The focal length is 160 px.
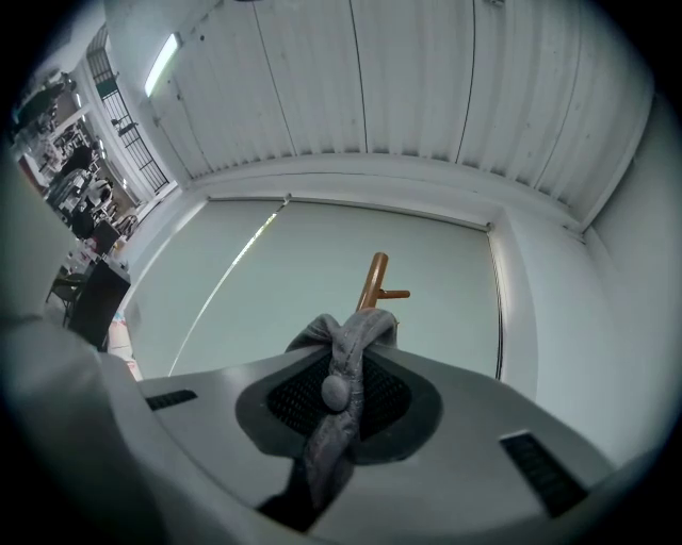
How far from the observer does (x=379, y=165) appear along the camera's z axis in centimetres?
114.3

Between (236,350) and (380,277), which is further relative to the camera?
(236,350)

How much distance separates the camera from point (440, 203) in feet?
3.412

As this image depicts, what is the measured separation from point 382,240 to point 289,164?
123.8 cm

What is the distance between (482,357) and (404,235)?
2.748ft

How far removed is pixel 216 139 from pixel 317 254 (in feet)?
7.724

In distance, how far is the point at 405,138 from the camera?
1.023 m

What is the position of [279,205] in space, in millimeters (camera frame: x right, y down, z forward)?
(-637, -619, 1516)

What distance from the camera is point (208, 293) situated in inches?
39.70

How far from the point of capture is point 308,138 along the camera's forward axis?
129.3 centimetres

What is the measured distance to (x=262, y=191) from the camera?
164.2cm

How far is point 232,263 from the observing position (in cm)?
114.4

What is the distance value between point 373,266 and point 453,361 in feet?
2.182

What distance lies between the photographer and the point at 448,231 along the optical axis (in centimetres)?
101.9

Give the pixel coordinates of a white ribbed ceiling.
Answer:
[427, 85]

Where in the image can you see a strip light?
(162, 64)

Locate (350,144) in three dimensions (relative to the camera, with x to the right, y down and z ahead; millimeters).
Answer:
(65, -1089, 1227)

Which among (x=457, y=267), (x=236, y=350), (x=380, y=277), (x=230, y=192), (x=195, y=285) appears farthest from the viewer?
(x=230, y=192)

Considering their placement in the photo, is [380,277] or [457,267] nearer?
[380,277]
